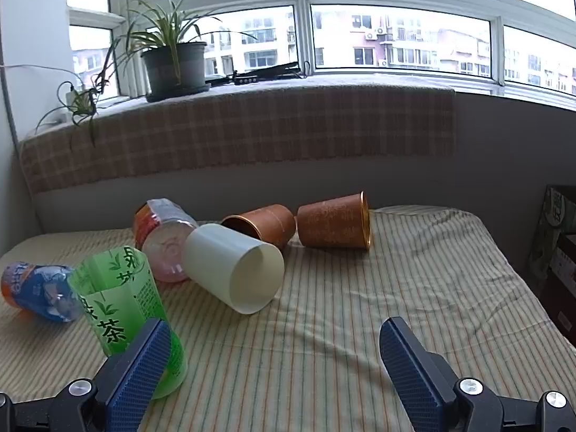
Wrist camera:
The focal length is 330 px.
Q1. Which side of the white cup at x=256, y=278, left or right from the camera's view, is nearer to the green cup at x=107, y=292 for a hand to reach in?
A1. left

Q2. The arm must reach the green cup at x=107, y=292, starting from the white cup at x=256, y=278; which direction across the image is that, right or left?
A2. left

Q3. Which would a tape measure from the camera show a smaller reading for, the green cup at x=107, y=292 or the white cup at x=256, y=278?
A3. the green cup

